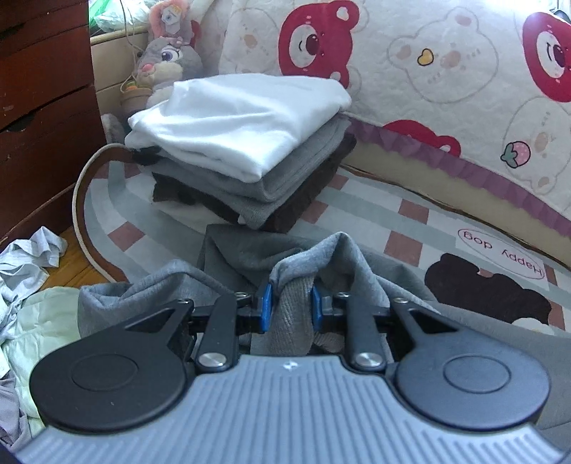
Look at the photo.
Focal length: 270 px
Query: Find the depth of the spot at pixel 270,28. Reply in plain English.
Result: The depth is 0.553 m.
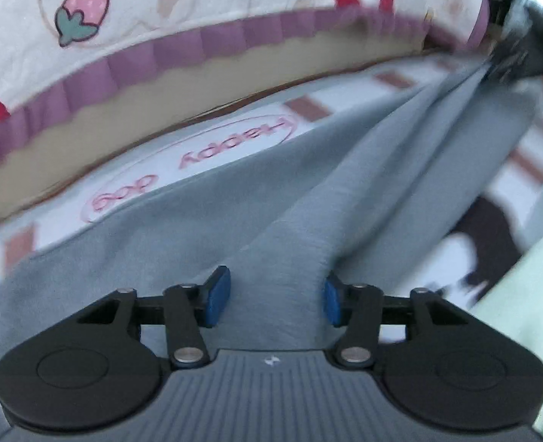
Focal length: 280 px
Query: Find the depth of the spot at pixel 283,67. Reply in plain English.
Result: The depth is 0.381 m.
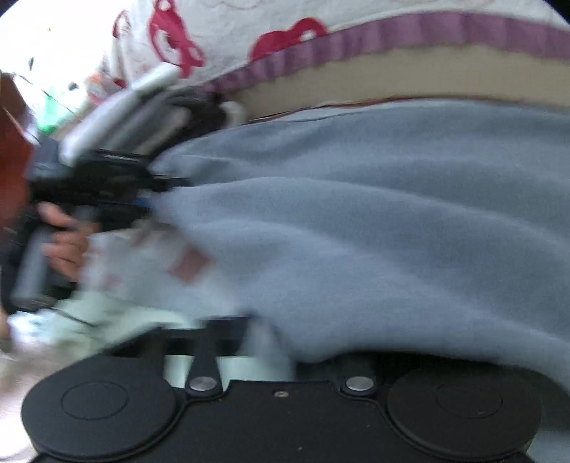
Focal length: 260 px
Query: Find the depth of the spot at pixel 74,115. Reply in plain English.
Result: The depth is 0.722 m.
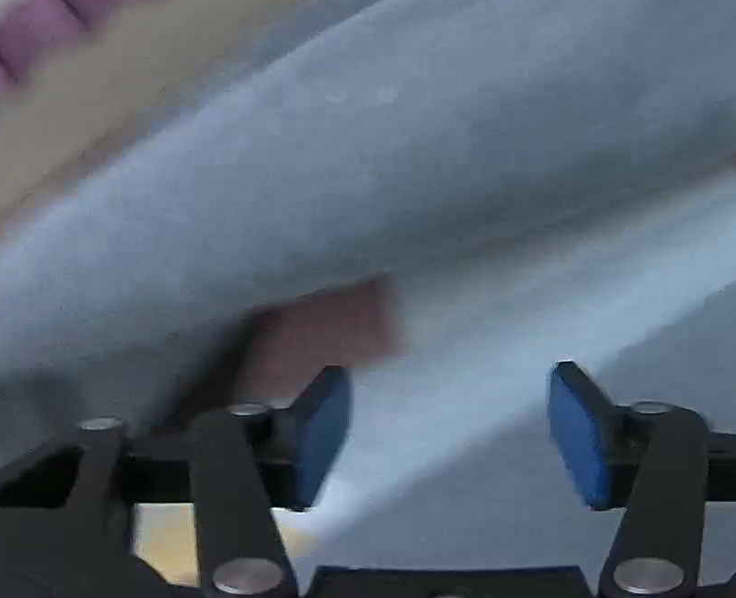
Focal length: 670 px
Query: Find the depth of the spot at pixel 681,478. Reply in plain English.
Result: The depth is 0.074 m.
